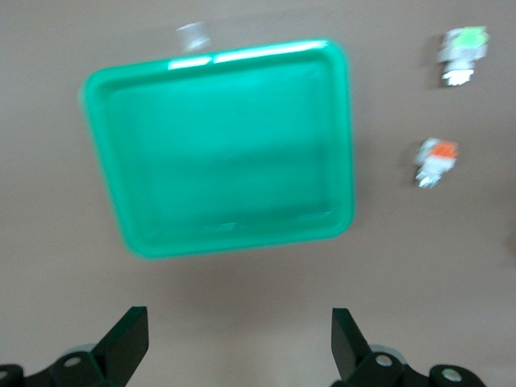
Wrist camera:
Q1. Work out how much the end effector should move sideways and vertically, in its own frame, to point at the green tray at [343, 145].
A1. right 0.117 metres / up 0.108 metres

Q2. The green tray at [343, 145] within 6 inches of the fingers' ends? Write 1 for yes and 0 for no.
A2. 0

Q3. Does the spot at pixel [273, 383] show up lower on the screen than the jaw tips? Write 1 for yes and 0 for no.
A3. 1

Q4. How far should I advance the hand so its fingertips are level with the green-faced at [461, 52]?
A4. around 0.237 metres

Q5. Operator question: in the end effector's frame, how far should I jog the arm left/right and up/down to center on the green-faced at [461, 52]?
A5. right 0.257 metres / up 0.220 metres

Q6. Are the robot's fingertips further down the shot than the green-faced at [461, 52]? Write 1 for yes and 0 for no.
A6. 1

